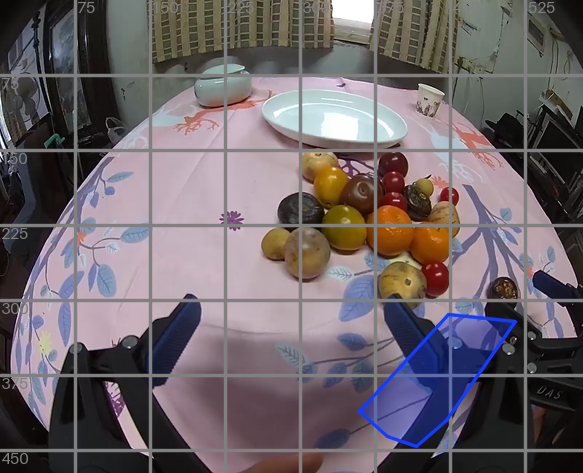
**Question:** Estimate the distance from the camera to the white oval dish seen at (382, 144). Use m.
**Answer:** 0.277

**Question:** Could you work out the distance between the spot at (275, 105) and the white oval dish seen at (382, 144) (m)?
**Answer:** 0.221

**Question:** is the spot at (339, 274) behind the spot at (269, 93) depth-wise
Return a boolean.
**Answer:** False

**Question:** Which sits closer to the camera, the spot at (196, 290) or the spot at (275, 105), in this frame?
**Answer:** spot at (196, 290)

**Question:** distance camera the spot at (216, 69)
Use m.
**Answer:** 0.392

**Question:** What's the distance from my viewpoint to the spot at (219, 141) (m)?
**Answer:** 0.319

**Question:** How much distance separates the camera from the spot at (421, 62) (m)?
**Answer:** 0.658

